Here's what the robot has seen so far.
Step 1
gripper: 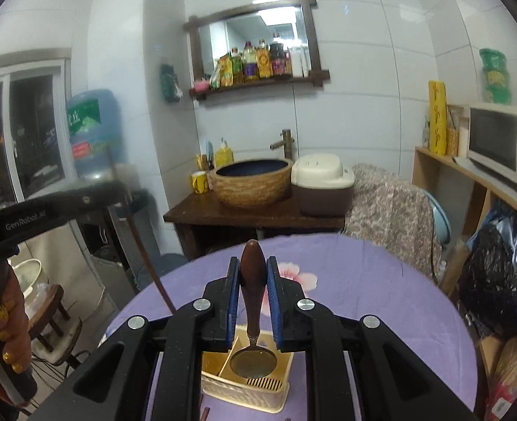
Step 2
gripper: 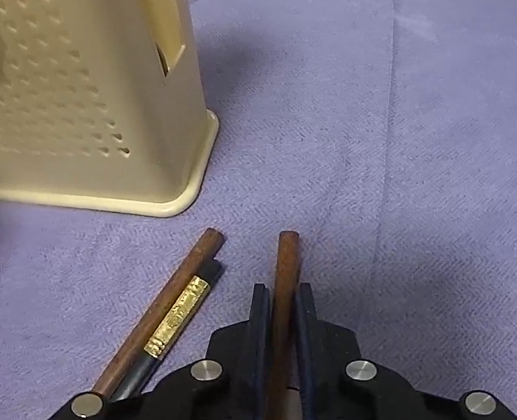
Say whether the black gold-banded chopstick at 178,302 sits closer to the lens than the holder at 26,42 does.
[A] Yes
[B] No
[B]
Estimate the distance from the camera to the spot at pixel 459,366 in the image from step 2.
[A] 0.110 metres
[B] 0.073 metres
[A]
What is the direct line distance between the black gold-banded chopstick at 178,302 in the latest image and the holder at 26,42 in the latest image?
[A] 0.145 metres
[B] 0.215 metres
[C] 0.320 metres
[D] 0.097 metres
[D]
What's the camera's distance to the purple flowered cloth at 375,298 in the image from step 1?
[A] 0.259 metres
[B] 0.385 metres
[B]
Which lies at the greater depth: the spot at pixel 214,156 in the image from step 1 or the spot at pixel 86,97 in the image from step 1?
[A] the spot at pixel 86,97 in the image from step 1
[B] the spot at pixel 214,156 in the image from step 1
[B]
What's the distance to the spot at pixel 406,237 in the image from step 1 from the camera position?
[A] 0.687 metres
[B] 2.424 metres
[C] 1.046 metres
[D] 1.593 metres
[A]
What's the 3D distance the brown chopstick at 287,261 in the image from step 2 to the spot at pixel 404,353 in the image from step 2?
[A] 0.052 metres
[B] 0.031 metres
[A]
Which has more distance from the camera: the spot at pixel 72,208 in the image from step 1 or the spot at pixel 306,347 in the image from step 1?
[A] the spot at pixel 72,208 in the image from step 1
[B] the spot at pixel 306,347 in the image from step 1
[A]
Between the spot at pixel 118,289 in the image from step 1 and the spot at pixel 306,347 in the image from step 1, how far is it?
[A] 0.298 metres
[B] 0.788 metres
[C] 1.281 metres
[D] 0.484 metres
[C]
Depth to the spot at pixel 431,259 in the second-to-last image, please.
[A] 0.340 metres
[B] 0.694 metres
[B]
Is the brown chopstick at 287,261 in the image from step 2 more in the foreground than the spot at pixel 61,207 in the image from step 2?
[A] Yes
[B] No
[A]
